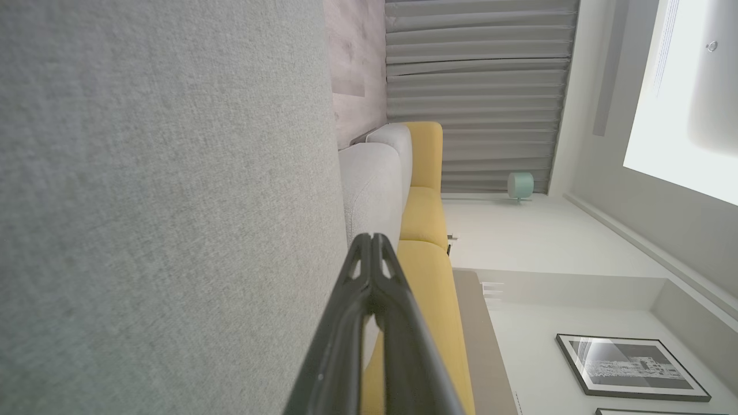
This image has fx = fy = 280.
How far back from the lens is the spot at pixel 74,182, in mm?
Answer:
85 mm or so.
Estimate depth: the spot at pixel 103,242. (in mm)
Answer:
About 94 mm.
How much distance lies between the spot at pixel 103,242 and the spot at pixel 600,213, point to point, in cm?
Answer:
Approximately 365.5 cm.
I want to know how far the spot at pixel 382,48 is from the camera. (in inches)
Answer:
I'd estimate 116.7 in.
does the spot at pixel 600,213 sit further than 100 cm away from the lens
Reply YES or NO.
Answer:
YES
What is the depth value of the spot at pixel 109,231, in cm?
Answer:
The depth is 9.6 cm.
